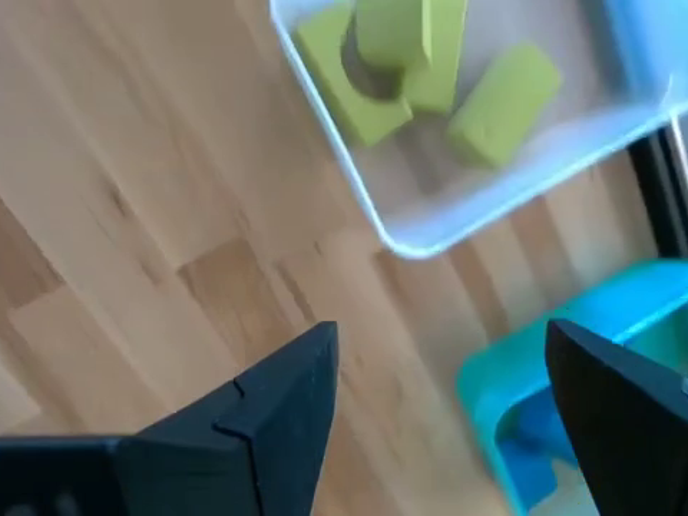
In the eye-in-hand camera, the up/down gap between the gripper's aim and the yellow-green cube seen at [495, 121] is 39 mm up.
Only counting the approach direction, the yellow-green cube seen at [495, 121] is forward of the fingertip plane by 153 mm.
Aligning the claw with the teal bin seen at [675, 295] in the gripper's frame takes 145 mm right and 55 mm down.
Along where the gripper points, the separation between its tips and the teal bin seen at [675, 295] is 143 mm.
